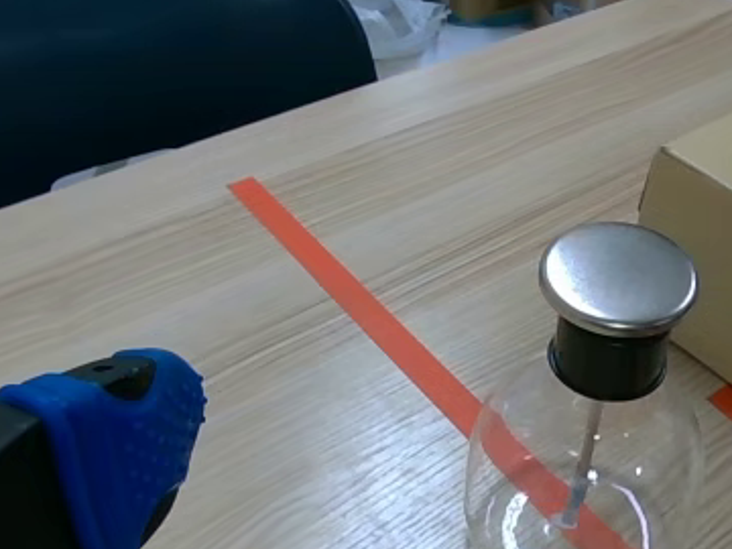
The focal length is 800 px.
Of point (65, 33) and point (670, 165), point (670, 165) is higher.
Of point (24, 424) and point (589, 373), point (589, 373) is lower.
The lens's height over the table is 31.3 centimeters.
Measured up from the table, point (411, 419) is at 0.0 centimeters.
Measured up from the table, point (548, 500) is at 6.4 centimeters.
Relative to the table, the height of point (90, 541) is 23.2 centimeters.
